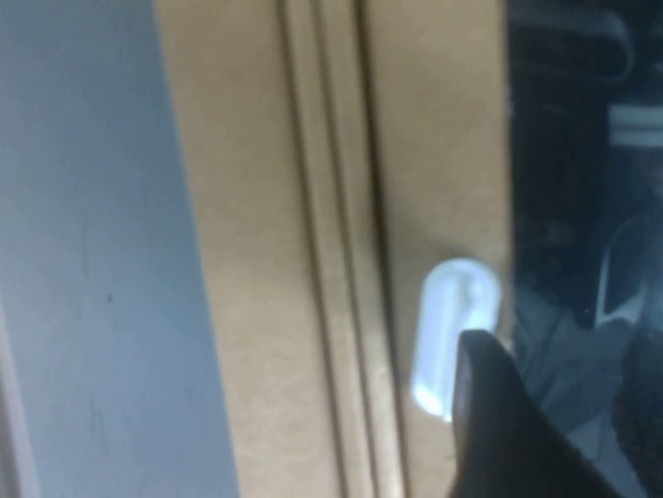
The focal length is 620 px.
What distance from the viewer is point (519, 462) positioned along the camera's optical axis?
0.064 meters

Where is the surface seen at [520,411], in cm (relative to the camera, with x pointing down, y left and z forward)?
(2.0, -2.5, 8.0)

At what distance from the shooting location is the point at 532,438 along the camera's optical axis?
0.234 ft

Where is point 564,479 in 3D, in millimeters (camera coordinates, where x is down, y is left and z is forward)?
(21, -22, 59)

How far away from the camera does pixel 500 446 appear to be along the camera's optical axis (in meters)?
0.069

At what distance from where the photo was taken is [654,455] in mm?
105

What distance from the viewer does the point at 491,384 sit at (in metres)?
0.088

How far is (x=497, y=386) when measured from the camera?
0.087 m

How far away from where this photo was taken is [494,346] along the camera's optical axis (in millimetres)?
104

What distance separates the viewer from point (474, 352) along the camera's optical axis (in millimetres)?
101

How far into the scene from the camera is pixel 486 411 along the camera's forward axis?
0.261ft
